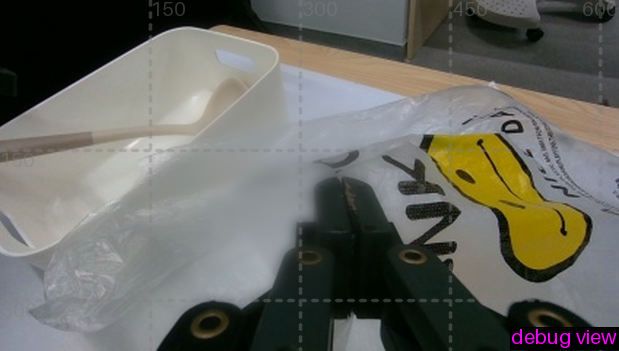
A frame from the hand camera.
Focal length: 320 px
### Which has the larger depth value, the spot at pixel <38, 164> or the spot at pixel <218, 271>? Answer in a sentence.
The spot at pixel <38, 164> is farther.

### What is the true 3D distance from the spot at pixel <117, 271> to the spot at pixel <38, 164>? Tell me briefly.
Straight line: 21.2 centimeters.

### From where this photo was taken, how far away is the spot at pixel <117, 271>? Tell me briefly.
About 22.0 centimeters from the camera.

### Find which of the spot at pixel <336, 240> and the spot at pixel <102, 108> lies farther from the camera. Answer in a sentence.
It would be the spot at pixel <102, 108>.

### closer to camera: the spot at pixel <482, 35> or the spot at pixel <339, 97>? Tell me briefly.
The spot at pixel <339, 97>, I think.

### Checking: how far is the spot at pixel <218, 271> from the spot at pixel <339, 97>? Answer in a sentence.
The distance is about 25.4 centimeters.

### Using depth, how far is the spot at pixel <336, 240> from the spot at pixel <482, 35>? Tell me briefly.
Just about 180.5 centimeters.

